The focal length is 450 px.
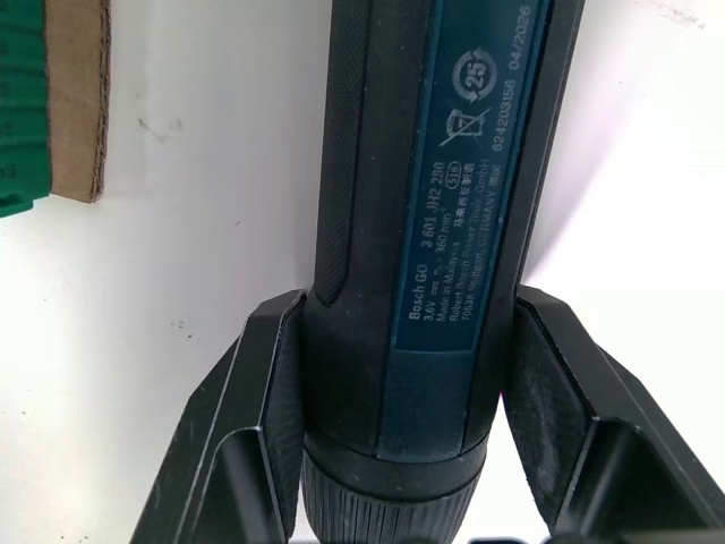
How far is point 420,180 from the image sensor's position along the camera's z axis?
62 millimetres

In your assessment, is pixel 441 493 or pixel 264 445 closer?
pixel 264 445

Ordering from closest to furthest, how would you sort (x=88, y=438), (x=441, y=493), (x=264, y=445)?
(x=264, y=445), (x=441, y=493), (x=88, y=438)

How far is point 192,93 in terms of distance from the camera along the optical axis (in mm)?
81

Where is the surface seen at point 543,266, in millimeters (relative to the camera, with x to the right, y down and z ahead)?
(39, 0, 97)

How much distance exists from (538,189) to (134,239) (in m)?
0.079

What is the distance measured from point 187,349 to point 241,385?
0.048 meters

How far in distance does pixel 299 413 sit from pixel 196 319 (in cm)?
3.6

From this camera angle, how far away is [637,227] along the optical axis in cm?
9.4

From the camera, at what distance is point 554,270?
0.319 feet

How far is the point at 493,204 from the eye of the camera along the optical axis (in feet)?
0.209

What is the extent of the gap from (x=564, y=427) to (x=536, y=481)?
0.015 meters

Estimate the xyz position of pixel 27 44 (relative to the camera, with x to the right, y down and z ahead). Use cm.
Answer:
(-5.9, -3.9, 7.6)

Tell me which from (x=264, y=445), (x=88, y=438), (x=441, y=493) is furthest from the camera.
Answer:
(x=88, y=438)

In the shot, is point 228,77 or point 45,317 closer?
point 228,77

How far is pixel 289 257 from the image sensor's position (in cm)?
9.6

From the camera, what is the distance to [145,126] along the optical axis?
3.31 inches

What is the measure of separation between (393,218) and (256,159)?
0.122 feet

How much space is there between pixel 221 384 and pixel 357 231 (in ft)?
0.098

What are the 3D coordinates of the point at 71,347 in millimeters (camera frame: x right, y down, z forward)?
(-70, 19, 106)

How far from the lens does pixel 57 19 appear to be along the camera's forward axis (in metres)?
0.076

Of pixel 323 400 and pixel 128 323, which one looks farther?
pixel 128 323

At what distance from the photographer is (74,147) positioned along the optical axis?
3.38 inches
